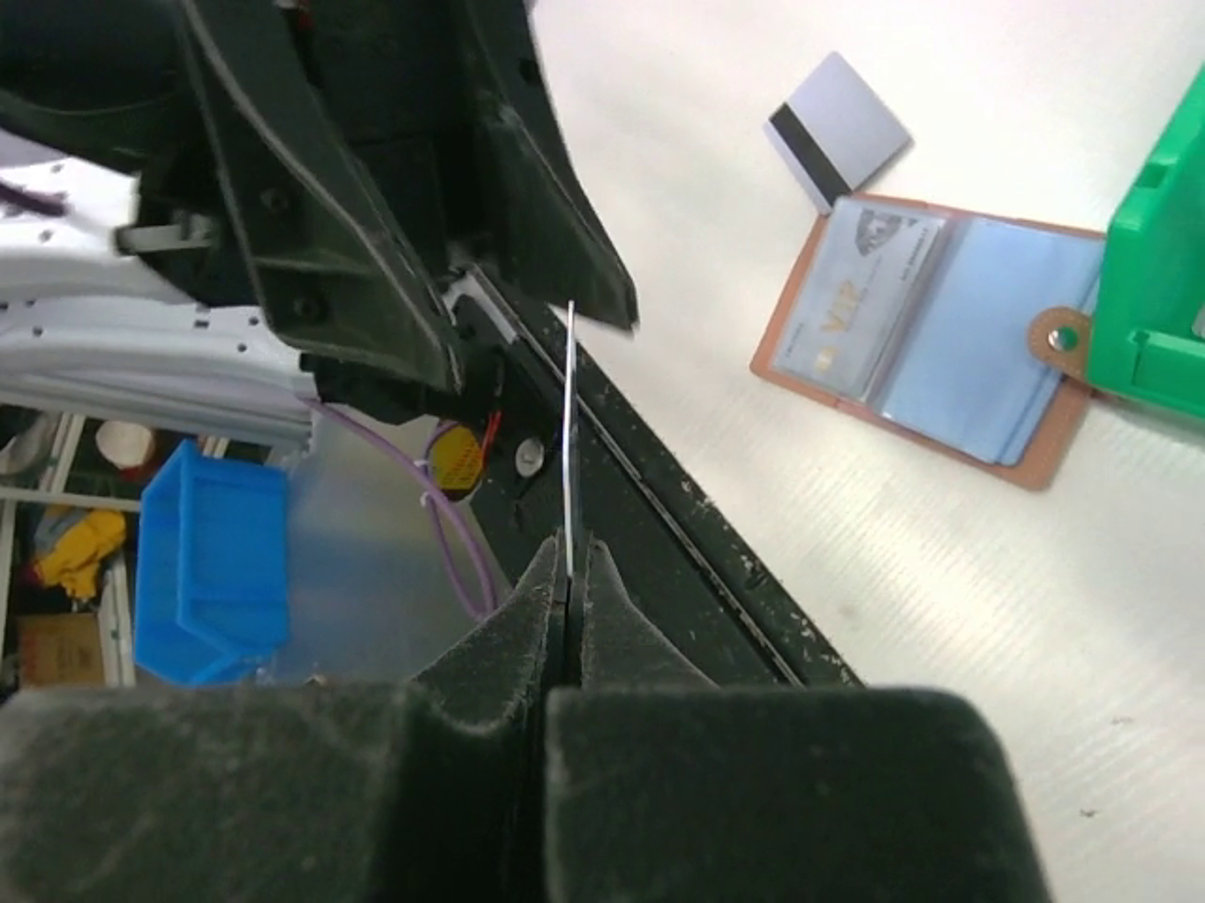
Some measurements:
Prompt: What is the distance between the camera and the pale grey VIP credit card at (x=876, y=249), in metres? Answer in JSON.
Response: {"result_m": 0.353}

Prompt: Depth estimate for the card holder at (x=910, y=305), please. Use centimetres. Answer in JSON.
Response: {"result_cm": 33.7}

